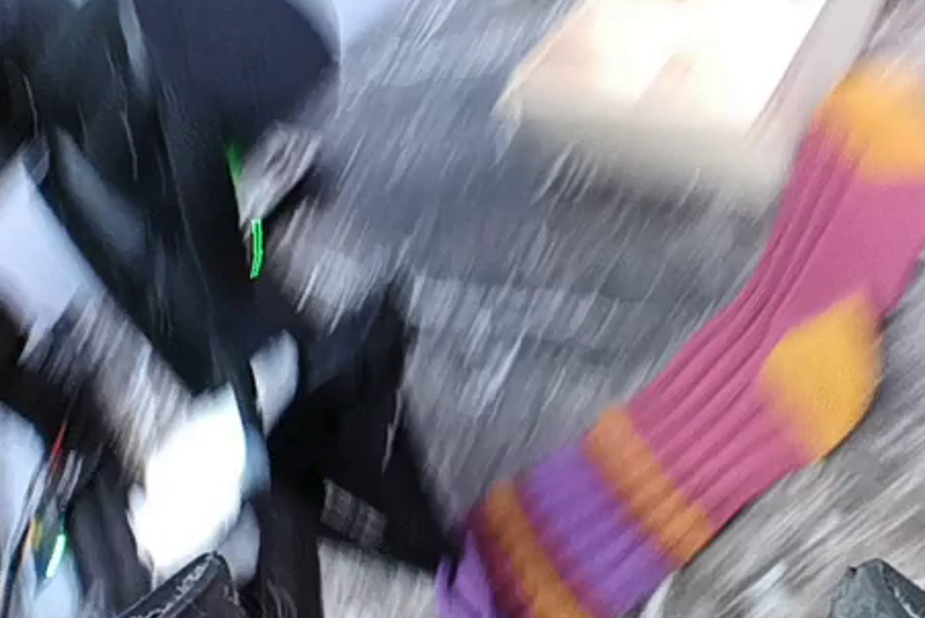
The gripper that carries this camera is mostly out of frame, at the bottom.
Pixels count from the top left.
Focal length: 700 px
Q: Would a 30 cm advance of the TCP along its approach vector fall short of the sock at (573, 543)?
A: No
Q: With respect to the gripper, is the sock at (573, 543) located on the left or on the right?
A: right
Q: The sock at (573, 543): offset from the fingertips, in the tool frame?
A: 1.1 cm to the right / 12.4 cm down / 12.0 cm forward
